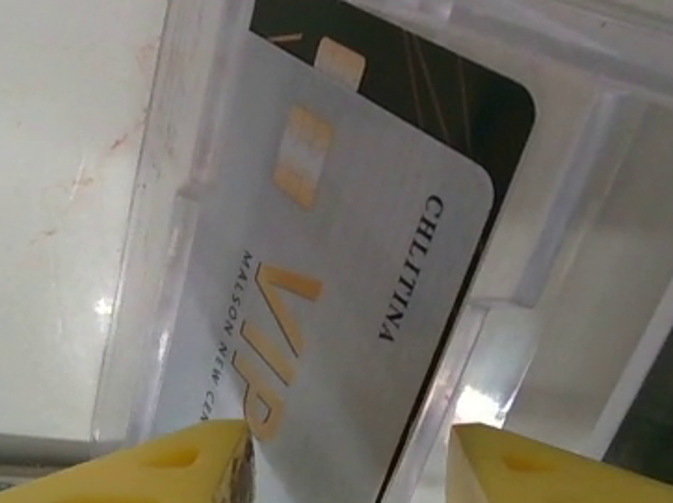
The straight-line distance between the gripper tips and the black card at x=465, y=112 is 1.9 in.
The silver VIP credit card at x=344, y=288 is at a depth of 3.4 in.
The alignment correction needed for the silver VIP credit card at x=344, y=288 in the gripper's frame is 0.0 in to the left and 0.9 in up.
